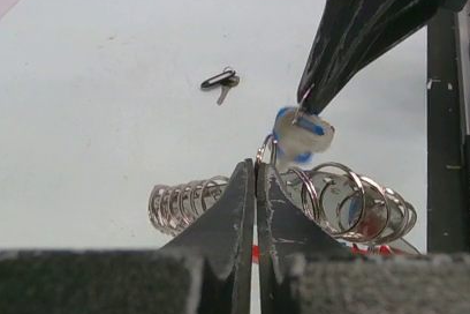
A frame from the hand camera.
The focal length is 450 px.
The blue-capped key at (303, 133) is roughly 2.7cm across.
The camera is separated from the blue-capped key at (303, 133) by 20.1cm.
